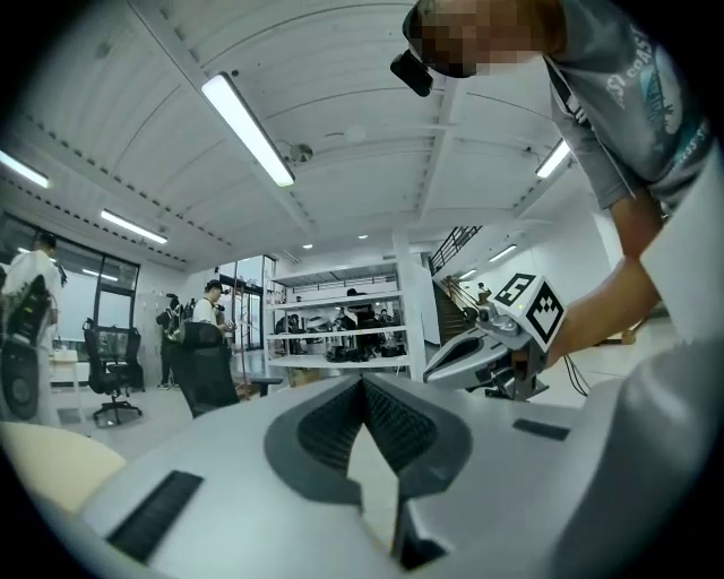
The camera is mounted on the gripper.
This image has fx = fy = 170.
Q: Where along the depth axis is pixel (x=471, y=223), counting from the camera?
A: ~288.3 cm
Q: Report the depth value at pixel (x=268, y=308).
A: ~236.3 cm
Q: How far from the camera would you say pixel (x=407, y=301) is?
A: ~237.6 cm
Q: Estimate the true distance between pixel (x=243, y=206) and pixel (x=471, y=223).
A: ~404.9 cm
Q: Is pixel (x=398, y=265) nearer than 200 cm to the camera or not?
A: no
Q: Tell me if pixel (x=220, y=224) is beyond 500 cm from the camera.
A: no
